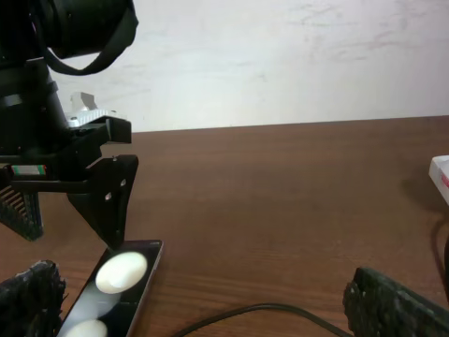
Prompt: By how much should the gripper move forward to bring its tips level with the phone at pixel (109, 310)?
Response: Something like 13.1 centimetres.

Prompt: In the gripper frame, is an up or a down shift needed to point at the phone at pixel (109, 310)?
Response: It's down.

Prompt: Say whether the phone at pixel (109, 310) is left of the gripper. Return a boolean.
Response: true

